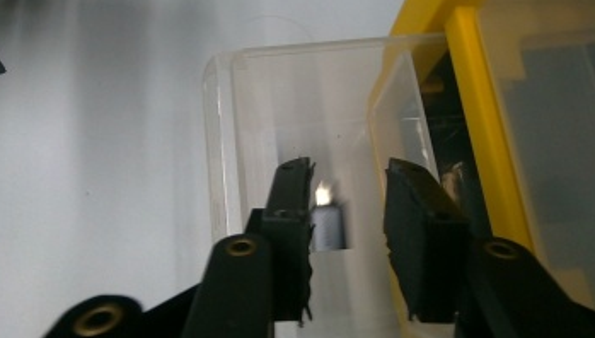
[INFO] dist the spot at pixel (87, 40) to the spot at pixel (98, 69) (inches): 0.9
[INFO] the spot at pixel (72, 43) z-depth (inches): 9.9
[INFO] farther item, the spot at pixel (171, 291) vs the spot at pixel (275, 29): spot at pixel (275, 29)
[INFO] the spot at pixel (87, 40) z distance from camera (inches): 9.9
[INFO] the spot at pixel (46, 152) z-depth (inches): 9.1
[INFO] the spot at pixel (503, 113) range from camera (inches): 4.4
